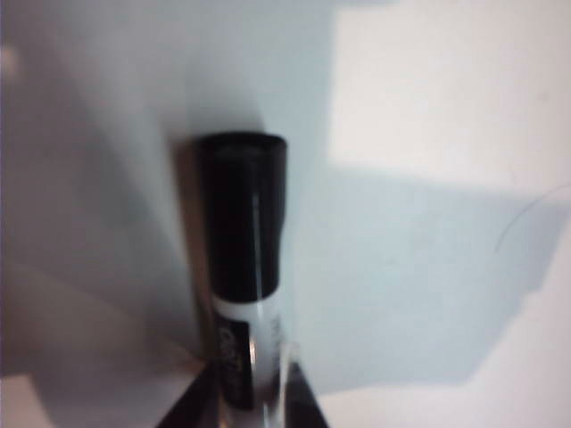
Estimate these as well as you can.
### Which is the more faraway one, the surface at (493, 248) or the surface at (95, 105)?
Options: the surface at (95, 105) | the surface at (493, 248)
the surface at (493, 248)

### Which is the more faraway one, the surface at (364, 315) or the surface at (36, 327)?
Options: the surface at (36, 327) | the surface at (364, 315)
the surface at (364, 315)

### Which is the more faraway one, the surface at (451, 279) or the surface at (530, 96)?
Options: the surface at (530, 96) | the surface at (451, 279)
the surface at (451, 279)

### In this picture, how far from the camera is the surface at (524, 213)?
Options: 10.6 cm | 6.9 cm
10.6 cm

